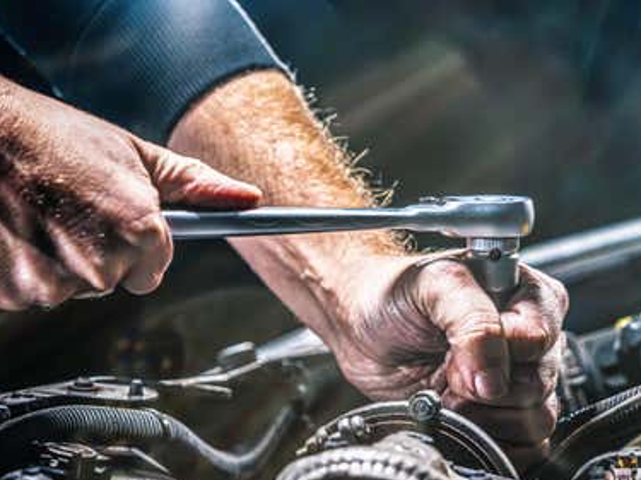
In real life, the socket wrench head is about 6 cm long.
